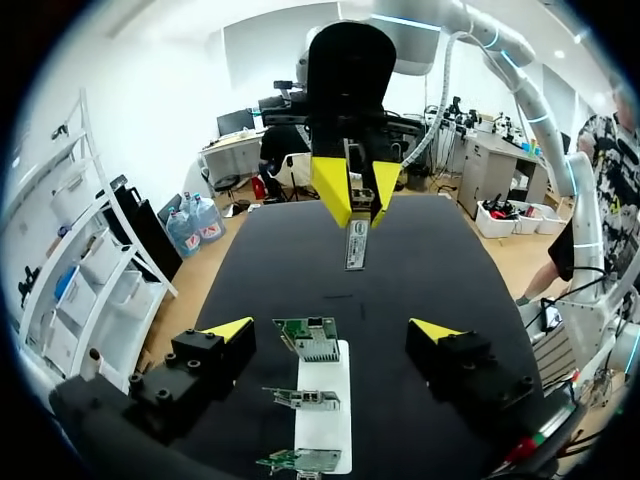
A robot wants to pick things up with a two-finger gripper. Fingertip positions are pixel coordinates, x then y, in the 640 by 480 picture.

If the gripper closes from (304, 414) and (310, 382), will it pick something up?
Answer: Yes

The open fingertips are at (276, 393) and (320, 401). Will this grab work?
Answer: No

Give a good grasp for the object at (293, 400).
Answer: [[301, 383], [301, 413]]

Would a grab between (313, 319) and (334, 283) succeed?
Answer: No

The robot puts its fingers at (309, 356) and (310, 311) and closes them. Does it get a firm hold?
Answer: Yes

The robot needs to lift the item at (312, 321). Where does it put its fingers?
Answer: [[272, 328], [343, 332]]

